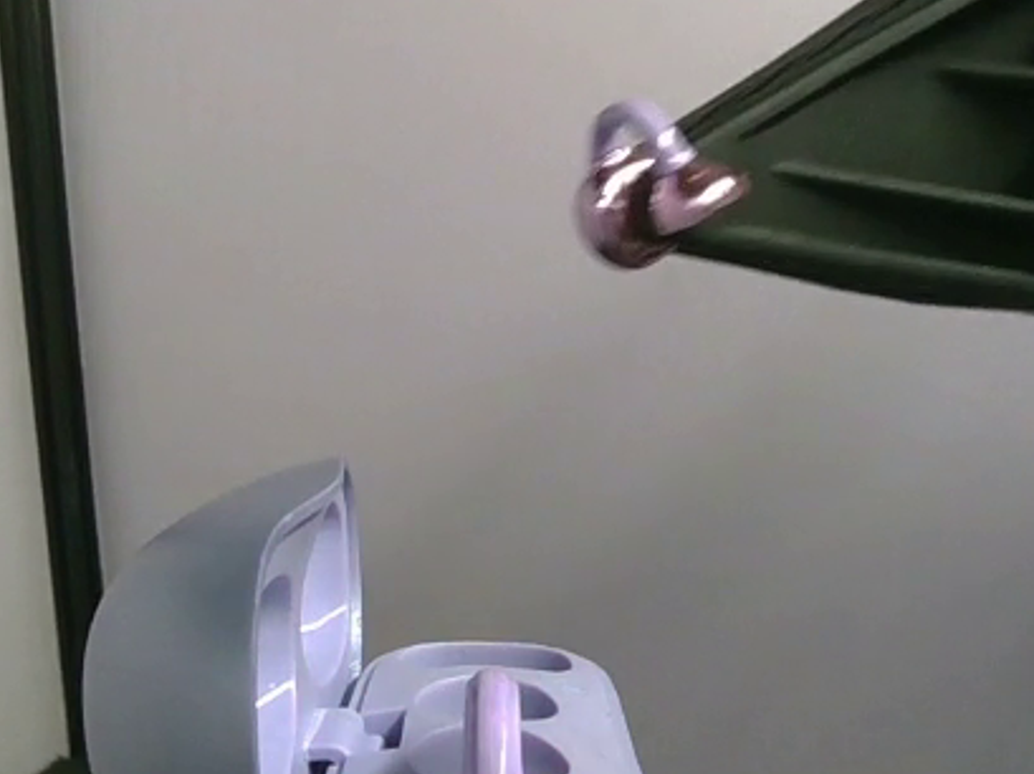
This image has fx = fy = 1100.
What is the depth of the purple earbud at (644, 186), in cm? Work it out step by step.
Actual size: about 2.1 cm
Edge pixels: (594, 248), (684, 139)
Apparent size = sqrt((684 - 594)^2 + (248 - 139)^2) = 141 px
Distance from the camera = focal length * actual size / apparent size = 1100 * 2.1 / 141 = 16.4 cm
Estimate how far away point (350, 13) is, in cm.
76.3
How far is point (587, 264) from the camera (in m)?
0.732
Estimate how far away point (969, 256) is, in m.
0.174
